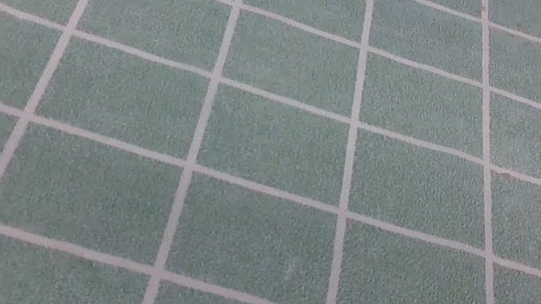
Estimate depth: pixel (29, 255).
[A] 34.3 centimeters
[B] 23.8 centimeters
B

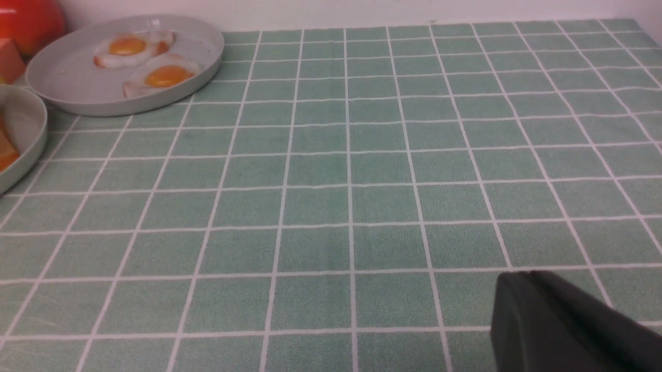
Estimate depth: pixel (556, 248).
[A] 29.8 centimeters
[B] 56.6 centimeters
A

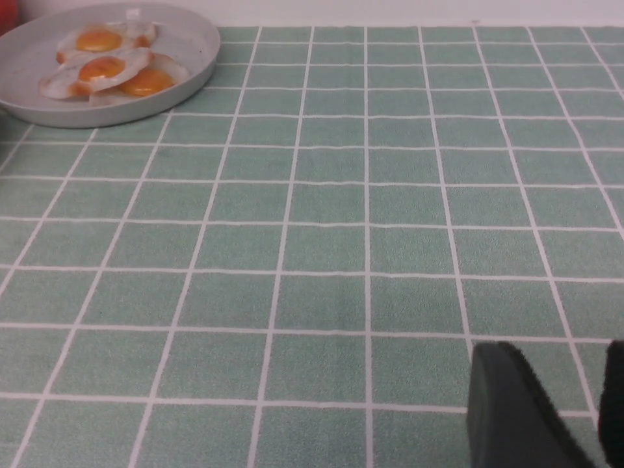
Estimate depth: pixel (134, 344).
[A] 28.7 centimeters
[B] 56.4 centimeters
A

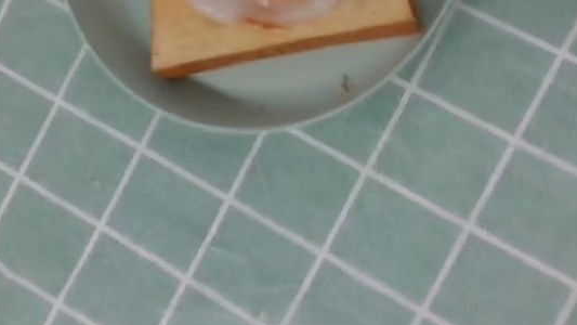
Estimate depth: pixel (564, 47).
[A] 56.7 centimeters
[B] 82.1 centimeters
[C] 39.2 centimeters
C

